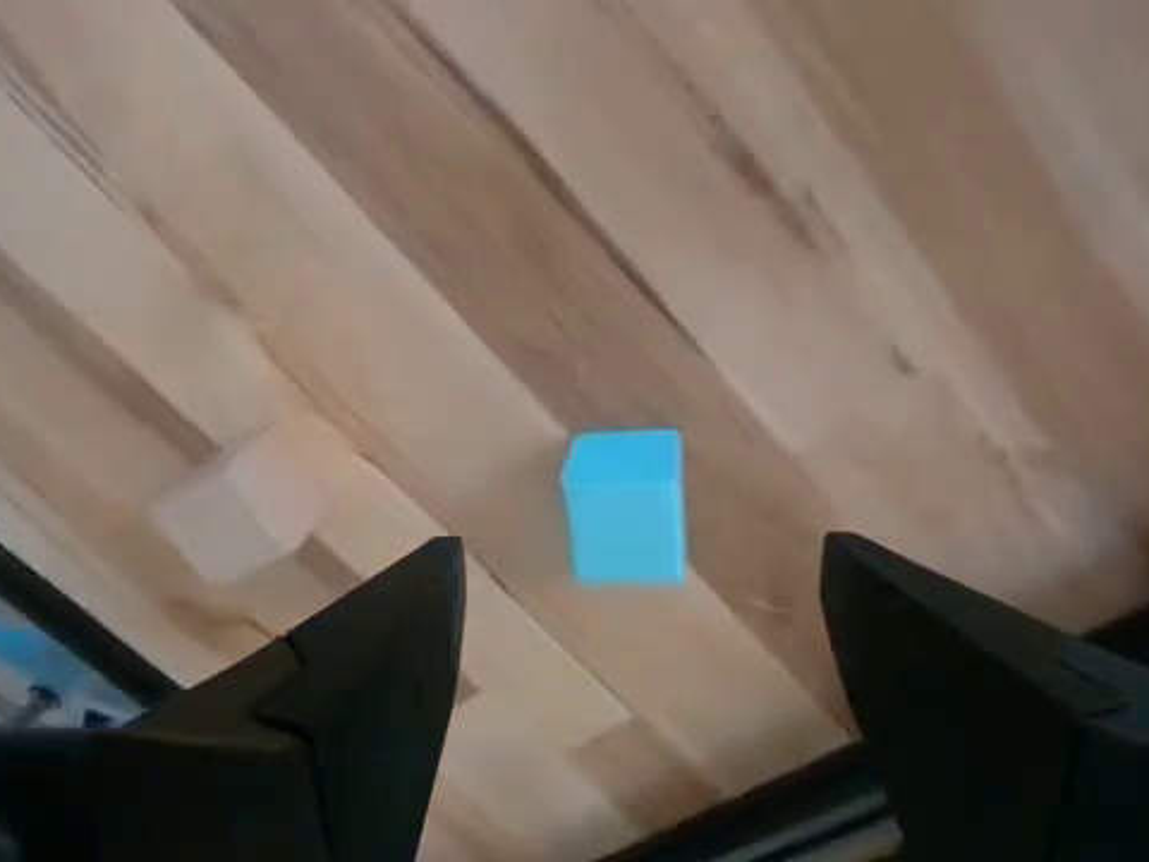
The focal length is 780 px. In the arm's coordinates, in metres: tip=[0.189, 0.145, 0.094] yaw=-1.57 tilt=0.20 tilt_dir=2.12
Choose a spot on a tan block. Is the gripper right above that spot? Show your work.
Tan block: at (240, 508)
Where the gripper would land: (690, 326)
Offset right in the image: about -0.116 m
Offset up in the image: about -0.047 m
Image right, in the arm's axes = (cos(yaw), sin(yaw)) = (cos(-1.57), sin(-1.57)) = (0.001, -1.000)
Image up, in the arm's axes = (-sin(yaw), cos(yaw)) = (1.000, 0.001)
Move = offset right * image right + offset up * image up = -0.116 * (0.001, -1.000) + (-0.047) * (1.000, 0.001) = (-0.047, 0.116) m
New position = tip + move = (0.189, 0.145) + (-0.047, 0.116) = (0.142, 0.261) m
Length of the move = sqrt((-0.047)^2 + 0.116^2) = 0.125 m
Lined up (within 0.02 m)? 0.125 >= 0.02, so no
